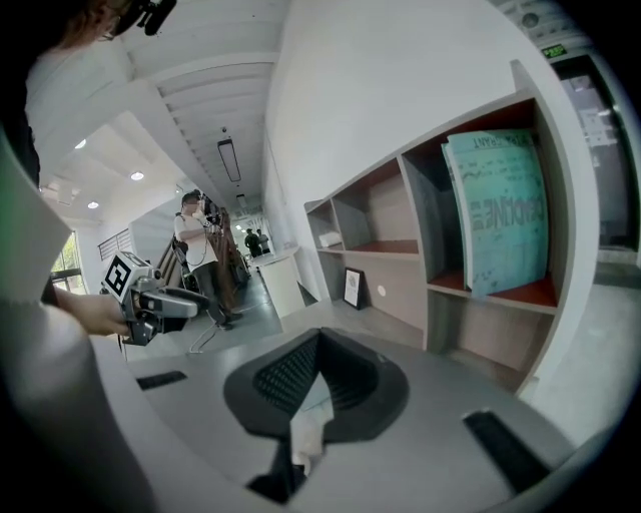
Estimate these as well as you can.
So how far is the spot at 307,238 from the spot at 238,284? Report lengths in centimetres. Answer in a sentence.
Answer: I get 309 cm.
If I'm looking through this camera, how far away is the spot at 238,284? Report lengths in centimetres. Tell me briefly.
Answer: 356 cm, roughly.
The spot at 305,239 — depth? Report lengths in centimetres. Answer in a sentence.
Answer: It's roughly 142 cm from the lens.
